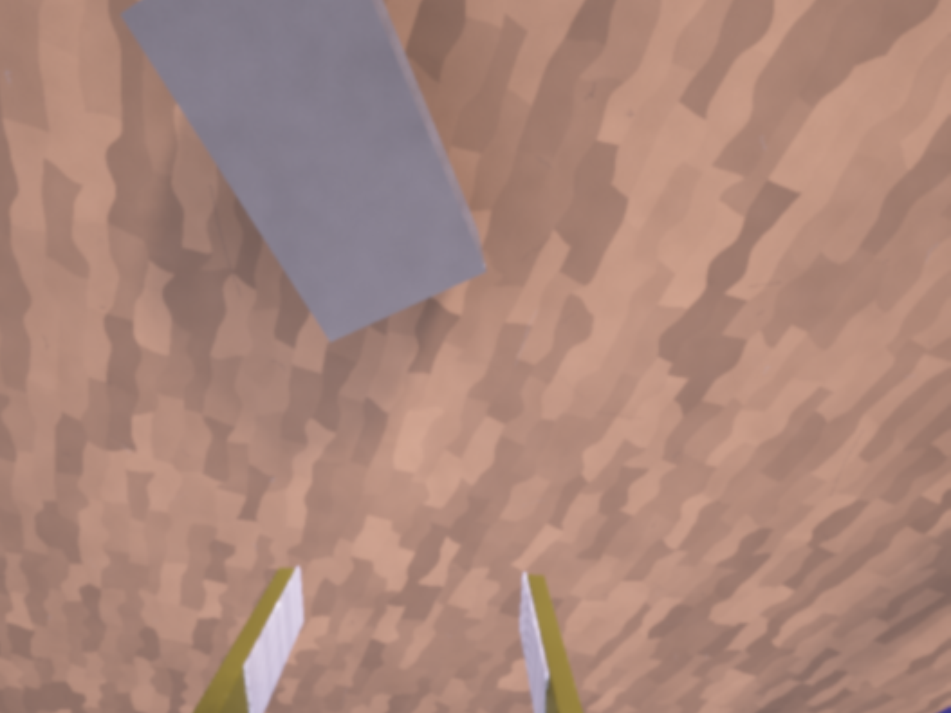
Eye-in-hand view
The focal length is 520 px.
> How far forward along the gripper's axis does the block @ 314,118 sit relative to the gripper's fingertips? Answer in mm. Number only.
49
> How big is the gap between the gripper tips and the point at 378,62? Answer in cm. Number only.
14.3
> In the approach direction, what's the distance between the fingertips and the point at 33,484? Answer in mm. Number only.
151
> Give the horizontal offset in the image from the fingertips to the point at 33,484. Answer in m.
left: 0.228
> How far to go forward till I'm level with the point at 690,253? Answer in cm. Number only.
12.0
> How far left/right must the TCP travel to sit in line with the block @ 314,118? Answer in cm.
left: 2.9
